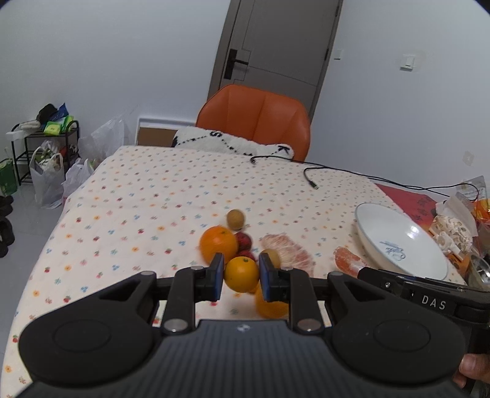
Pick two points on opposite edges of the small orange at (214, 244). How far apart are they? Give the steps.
Physical span ≈ 4.0 cm
Endpoints: (199, 245), (237, 244)
Span in the image = √((237 - 199)² + (245 - 244)²) = 38 px
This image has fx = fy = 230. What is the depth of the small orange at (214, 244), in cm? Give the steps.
Depth = focal length · physical span / span in the image = 230 · 4.0 / 38 = 24.2 cm
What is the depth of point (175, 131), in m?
1.525
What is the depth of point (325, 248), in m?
0.306
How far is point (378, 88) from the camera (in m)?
1.069
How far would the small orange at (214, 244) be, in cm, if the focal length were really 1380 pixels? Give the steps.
Depth = focal length · physical span / span in the image = 1380 · 4.0 / 38 = 145.3 cm
